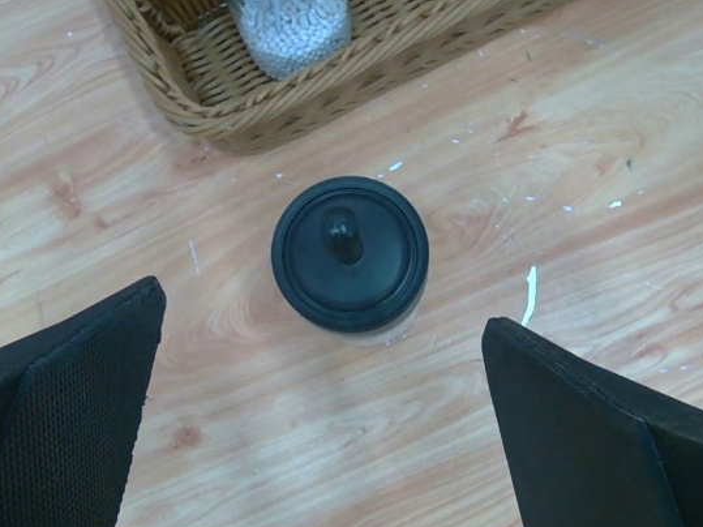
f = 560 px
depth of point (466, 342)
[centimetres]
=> The depth is 31.6 centimetres.
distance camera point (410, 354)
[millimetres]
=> I'd say 317 millimetres.
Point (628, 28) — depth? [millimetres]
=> Looks like 342 millimetres.
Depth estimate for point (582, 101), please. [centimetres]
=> Somewhere near 33.6 centimetres.
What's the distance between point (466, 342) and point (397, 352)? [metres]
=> About 0.039 metres, straight-line.
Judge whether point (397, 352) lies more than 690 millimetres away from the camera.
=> No
